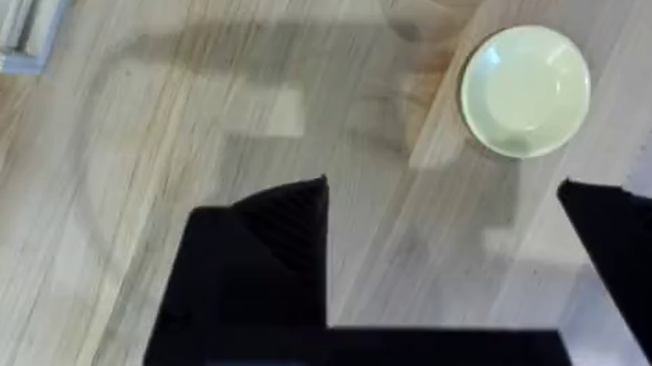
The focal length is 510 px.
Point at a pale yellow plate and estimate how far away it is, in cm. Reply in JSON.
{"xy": [524, 93], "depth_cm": 31.3}
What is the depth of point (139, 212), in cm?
31.4
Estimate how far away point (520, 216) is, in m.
0.328
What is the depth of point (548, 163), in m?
0.324
